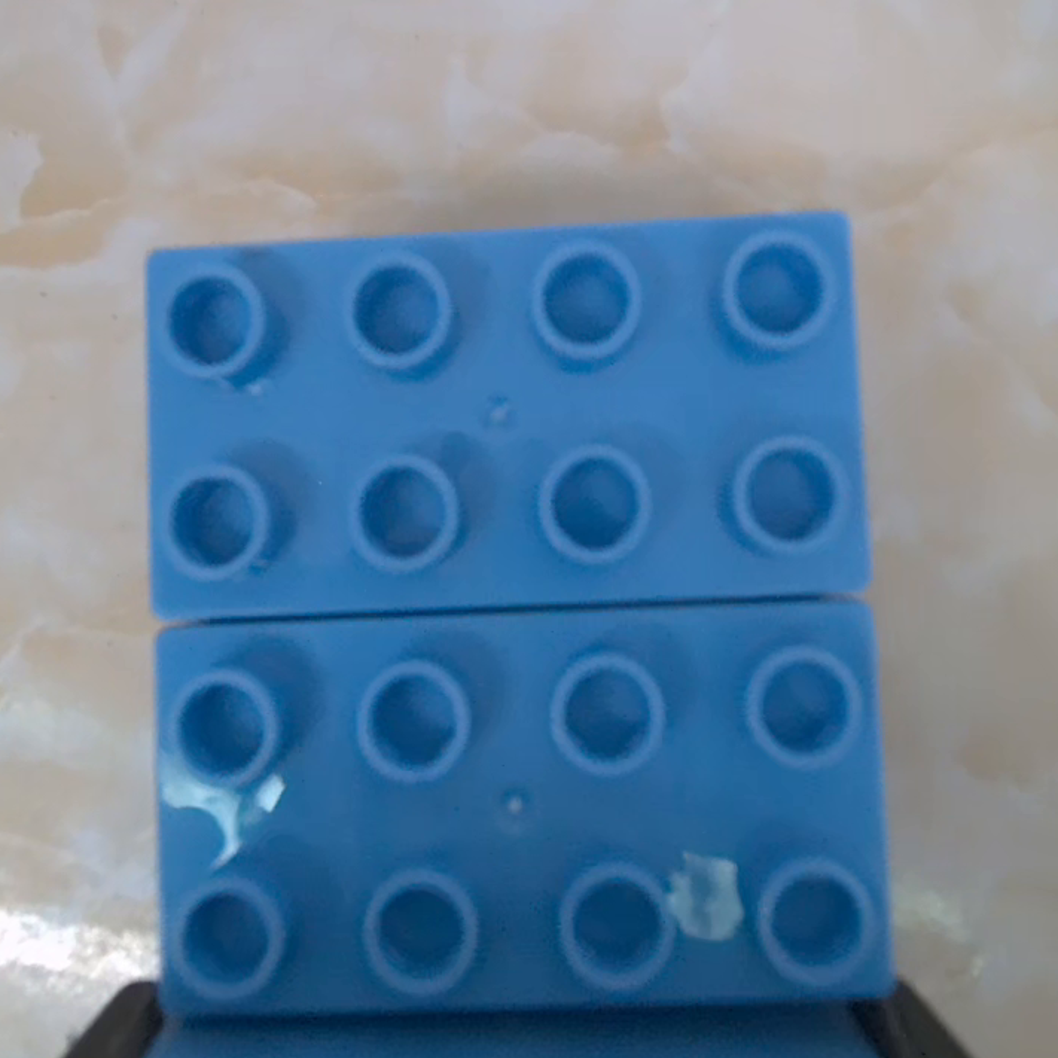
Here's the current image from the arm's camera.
(1) Please estimate how far the blue lego brick at (518,418) lies from the blue block at (567,802).
Solution: 3.0 cm
(2) real length of the blue block at (567,802)?
Solution: 5.9 cm
(3) I want to know how far the blue block at (567,802) is from the camera.
Solution: 8.2 cm
(4) How far is the blue lego brick at (518,418) from where the picture was taken?
Solution: 8.4 cm
(5) longest dimension the blue lego brick at (518,418)
Solution: 5.9 cm
